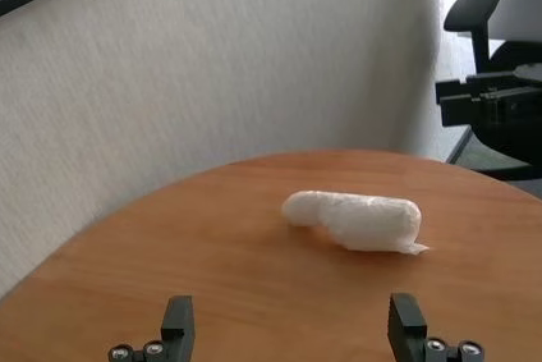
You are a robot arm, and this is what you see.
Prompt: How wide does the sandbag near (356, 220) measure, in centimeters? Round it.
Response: 5 centimeters

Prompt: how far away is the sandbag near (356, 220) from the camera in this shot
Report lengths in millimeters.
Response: 418 millimeters

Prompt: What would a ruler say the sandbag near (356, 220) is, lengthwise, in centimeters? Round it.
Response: 13 centimeters

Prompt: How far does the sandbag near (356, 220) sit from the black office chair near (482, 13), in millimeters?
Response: 888 millimeters

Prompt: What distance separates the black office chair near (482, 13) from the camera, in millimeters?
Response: 1102 millimeters

